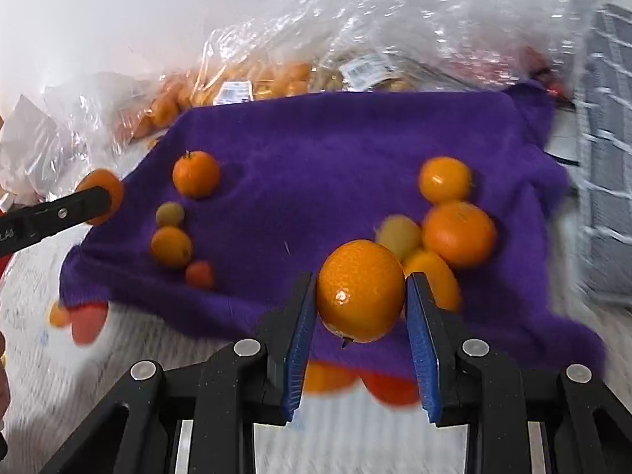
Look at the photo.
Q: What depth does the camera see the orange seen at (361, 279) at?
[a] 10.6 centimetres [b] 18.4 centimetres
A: [a]
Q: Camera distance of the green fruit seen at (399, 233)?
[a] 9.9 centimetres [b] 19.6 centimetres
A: [b]
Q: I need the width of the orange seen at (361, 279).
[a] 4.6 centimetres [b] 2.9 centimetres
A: [b]
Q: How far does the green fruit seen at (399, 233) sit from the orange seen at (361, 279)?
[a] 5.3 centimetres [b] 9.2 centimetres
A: [b]
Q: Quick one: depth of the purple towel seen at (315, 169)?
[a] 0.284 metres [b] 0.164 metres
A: [a]
